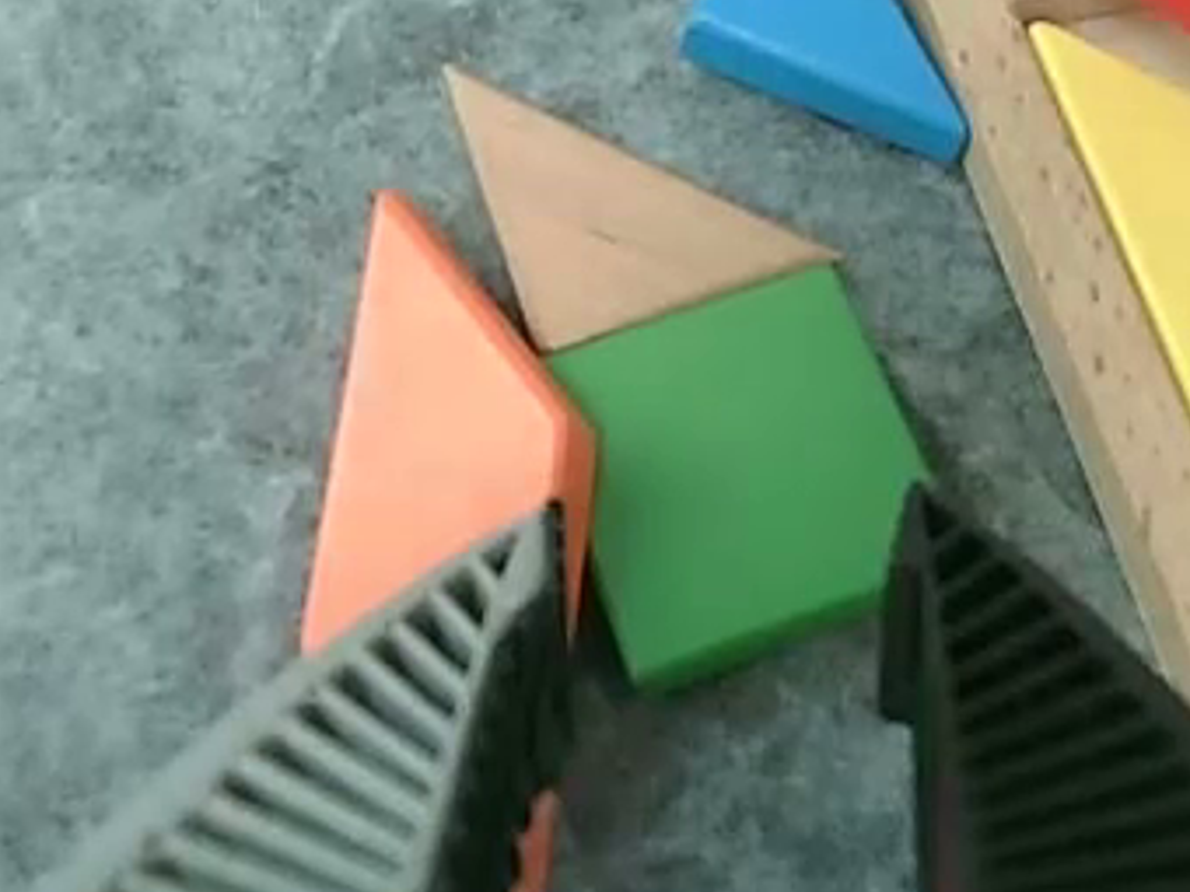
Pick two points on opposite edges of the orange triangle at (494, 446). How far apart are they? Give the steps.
Physical size ≈ 2.6 cm
Edge pixels: (339, 419), (591, 463)
Size in the image = √((591 − 339)² + (463 − 419)²) = 256 px
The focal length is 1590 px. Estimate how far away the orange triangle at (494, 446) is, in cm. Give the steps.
Depth = focal length × physical size ÷ size in the image = 1590 × 2.6 ÷ 256 = 16.1 cm
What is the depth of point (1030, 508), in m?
0.17
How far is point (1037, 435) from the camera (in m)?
0.17
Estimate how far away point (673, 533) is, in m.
0.15
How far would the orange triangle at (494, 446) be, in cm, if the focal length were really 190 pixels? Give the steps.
Depth = focal length × physical size ÷ size in the image = 190 × 2.6 ÷ 256 = 1.9 cm
